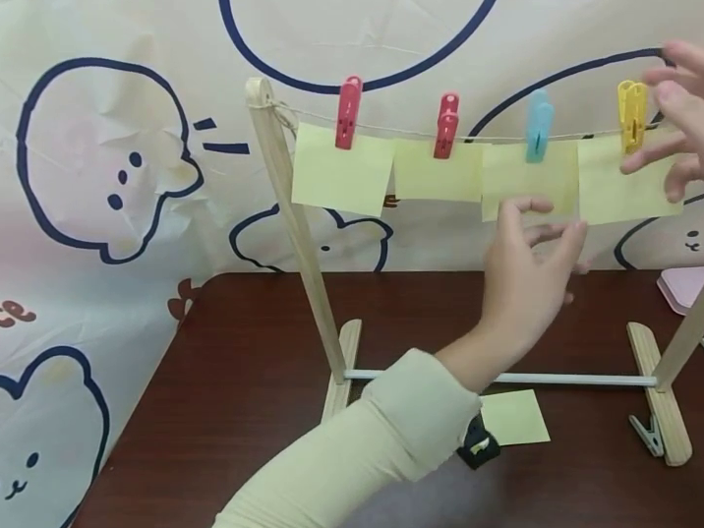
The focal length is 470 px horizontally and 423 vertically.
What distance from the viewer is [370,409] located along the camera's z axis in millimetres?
306

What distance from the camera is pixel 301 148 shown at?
0.370 m

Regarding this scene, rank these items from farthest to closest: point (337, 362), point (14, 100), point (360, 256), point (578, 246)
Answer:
point (360, 256), point (337, 362), point (14, 100), point (578, 246)

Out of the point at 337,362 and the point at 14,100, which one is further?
the point at 337,362

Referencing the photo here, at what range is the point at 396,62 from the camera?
50.0 centimetres

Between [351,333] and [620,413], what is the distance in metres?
0.384

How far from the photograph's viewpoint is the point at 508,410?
22.95 inches

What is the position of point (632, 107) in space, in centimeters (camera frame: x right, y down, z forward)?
(19.3, -12.0, 30.8)

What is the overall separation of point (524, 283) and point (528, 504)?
13.41 inches

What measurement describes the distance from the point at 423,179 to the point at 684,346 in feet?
1.257

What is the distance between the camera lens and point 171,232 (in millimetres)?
710

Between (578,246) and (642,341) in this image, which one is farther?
(642,341)

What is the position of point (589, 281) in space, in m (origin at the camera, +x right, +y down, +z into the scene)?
(0.414, 0.033, 0.782)

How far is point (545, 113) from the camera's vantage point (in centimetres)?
31.2

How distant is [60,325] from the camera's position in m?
0.544

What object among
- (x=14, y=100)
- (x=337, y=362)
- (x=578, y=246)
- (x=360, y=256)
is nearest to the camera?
(x=578, y=246)

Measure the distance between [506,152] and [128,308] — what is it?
53.2 centimetres

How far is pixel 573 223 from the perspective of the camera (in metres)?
0.340

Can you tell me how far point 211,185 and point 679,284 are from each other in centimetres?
71.7

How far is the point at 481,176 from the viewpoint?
1.203ft

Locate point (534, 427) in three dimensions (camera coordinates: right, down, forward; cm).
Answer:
(22.7, 22.7, 56.3)

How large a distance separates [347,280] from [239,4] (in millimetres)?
499

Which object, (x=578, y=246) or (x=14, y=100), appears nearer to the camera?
(x=578, y=246)
